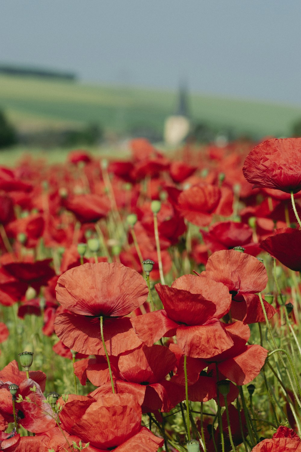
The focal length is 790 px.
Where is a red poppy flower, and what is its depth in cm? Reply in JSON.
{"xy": [188, 316], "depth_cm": 64.1}
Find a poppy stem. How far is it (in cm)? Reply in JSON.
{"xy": [186, 395], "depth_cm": 62.9}
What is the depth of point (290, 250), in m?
0.720
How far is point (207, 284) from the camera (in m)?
0.649
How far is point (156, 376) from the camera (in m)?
0.674
